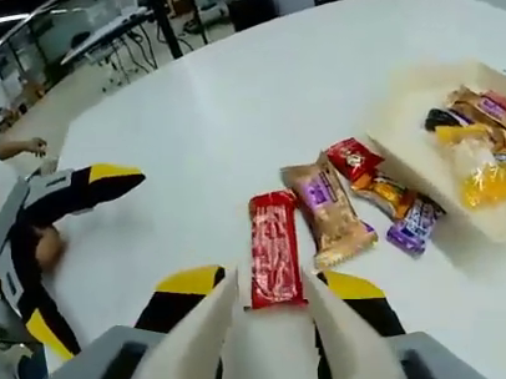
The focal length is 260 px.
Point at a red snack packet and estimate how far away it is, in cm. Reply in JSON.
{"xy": [277, 283], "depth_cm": 13.7}
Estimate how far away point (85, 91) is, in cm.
320.8
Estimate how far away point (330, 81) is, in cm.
30.9
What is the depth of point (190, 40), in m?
3.486
